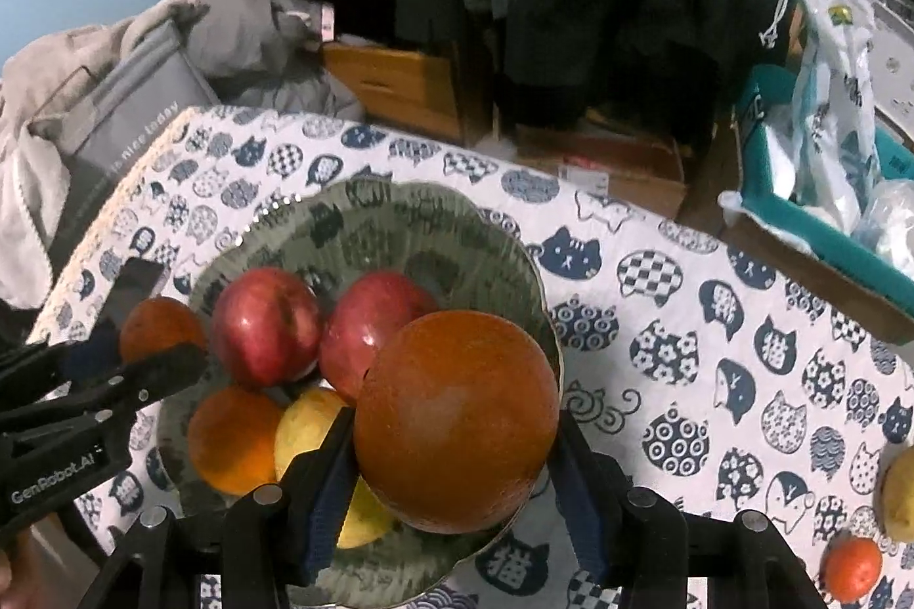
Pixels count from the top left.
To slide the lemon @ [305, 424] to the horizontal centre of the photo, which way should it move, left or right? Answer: right
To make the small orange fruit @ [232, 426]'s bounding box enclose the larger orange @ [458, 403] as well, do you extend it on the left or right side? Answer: right
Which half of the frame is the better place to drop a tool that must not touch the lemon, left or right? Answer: right
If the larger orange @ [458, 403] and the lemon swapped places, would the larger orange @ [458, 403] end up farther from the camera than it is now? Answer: yes
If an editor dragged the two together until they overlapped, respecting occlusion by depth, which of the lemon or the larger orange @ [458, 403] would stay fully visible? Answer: the larger orange
